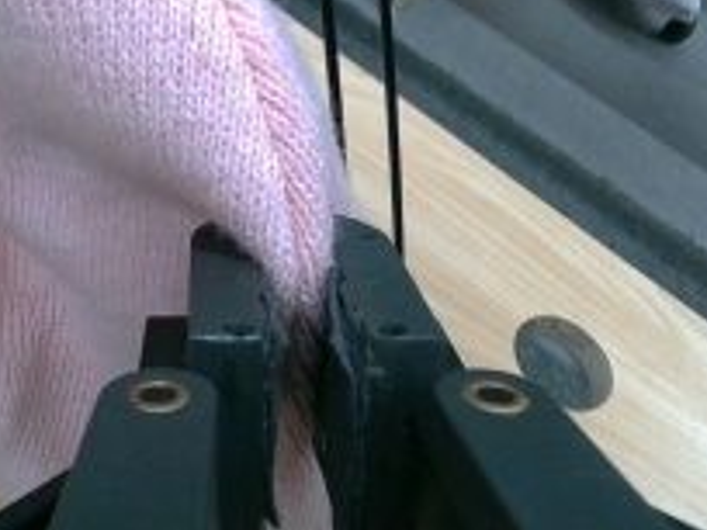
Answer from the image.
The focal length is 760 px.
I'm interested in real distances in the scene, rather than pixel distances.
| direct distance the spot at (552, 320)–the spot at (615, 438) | 6 centimeters. |
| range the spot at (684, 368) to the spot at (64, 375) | 35 centimeters. |
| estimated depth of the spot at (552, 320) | 39 centimeters. |
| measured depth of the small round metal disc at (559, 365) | 38 centimeters. |
